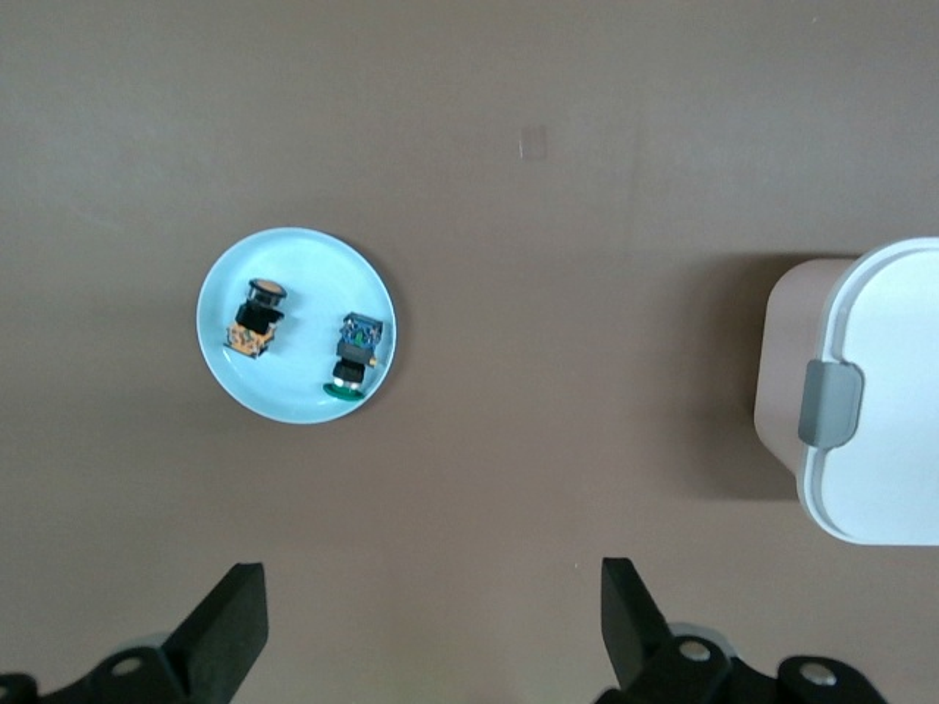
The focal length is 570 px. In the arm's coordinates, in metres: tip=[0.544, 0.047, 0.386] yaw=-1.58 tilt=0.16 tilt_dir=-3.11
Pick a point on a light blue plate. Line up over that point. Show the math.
Light blue plate: pixel (327, 279)
Where the gripper would land: (460, 323)
Error right in the picture ≈ -0.124 m
Error up in the picture ≈ 0.045 m
Picture right, in the arm's axes = (cos(yaw), sin(yaw)) = (cos(-1.58), sin(-1.58)) = (-0.009, -1.000)
Picture up, in the arm's axes = (-sin(yaw), cos(yaw)) = (1.000, -0.009)
Move = error right * picture right + error up * picture up = -0.124 * (-0.009, -1.000) + 0.045 * (1.000, -0.009) = (0.046, 0.124) m
New position = tip + move = (0.544, 0.047) + (0.046, 0.124) = (0.590, 0.171) m
Distance to move = sqrt(0.046^2 + 0.124^2) = 0.132 m
Already lined up (within 0.02 m)? 0.132 >= 0.02, so no
